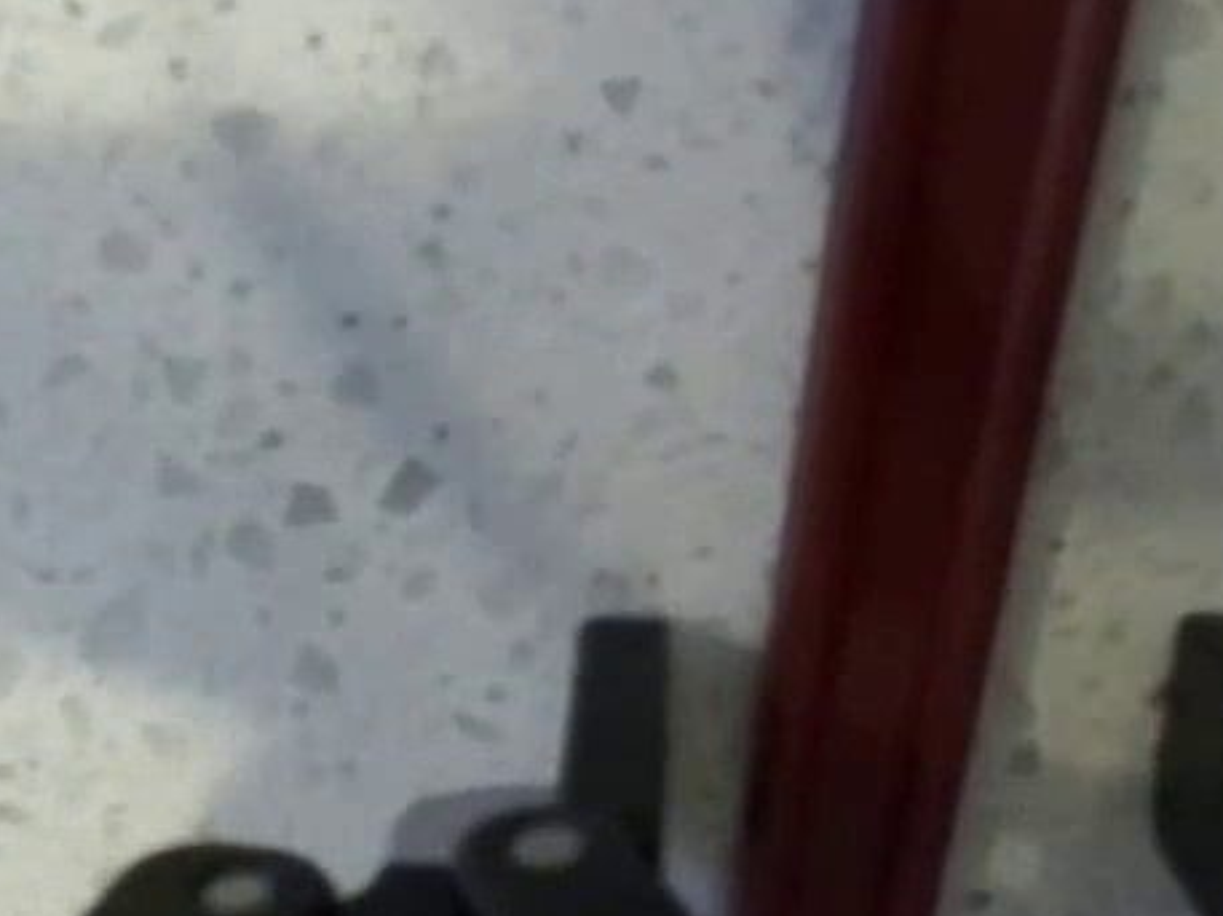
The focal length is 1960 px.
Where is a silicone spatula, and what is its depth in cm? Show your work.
Location: (962, 312)
Endpoints: (820, 289), (1060, 331)
Size in the image = √((1060 - 820)² + (331 - 289)²) = 244 px
Actual size ≈ 1.9 cm
Depth = focal length × actual size / size in the image = 1960 × 1.9 / 244 = 15.3 cm
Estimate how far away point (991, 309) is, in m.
0.152
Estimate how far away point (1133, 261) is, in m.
0.155
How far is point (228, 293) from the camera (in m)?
0.154
